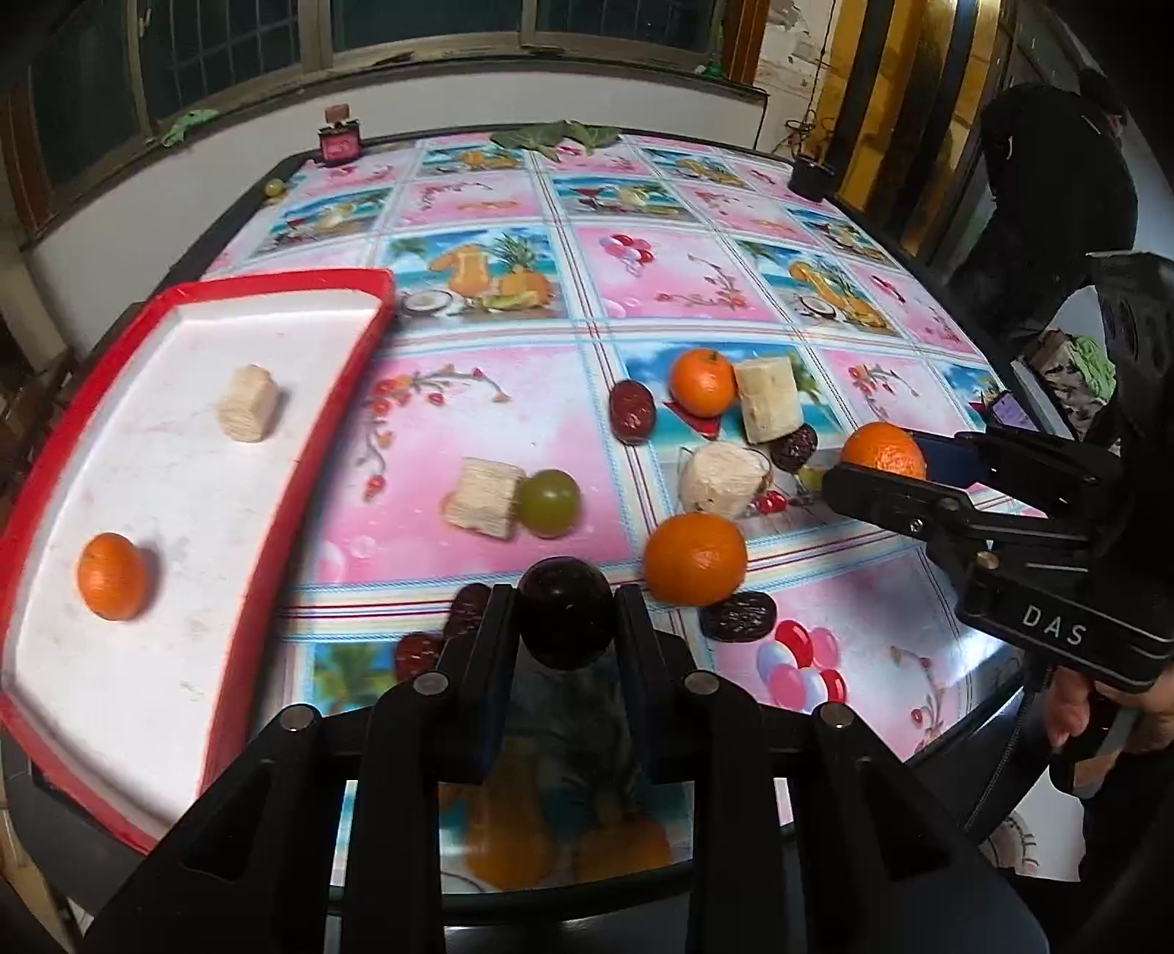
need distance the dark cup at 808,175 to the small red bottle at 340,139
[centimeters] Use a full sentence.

As the crow flies, the dark cup at 808,175 to the small red bottle at 340,139 is 64.5 cm.

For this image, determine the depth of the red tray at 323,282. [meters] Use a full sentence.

The depth of the red tray at 323,282 is 0.228 m.

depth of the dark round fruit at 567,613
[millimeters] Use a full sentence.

The dark round fruit at 567,613 has a depth from the camera of 109 mm.

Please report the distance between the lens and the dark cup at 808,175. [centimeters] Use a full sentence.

The z-distance from the camera to the dark cup at 808,175 is 46.4 cm.

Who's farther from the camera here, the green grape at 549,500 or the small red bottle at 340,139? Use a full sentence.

Of the green grape at 549,500 and the small red bottle at 340,139, the more remote from the camera is the small red bottle.

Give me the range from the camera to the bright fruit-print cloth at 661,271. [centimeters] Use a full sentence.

Along the camera's viewing axis, the bright fruit-print cloth at 661,271 is 29.5 cm out.

